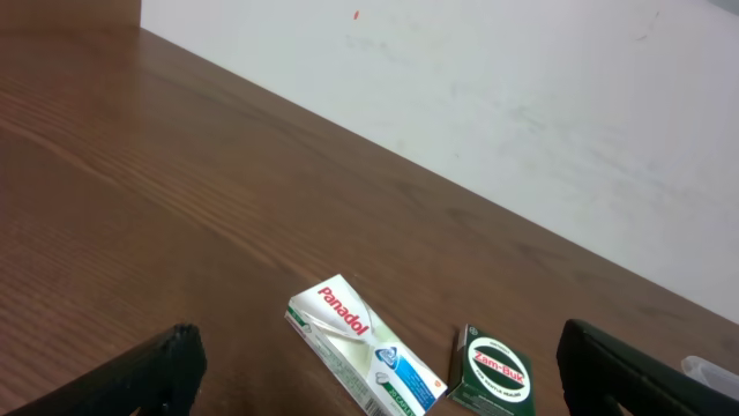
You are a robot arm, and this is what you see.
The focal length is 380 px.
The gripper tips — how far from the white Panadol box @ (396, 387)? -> 0.172 m
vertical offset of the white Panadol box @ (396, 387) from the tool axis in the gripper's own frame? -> 0.141 m down
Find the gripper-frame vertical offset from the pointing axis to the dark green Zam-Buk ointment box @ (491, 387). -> 0.172 m down
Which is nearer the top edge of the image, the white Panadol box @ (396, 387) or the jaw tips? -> the jaw tips
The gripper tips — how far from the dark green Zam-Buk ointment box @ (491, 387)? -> 0.230 m
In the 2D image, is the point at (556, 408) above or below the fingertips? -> below
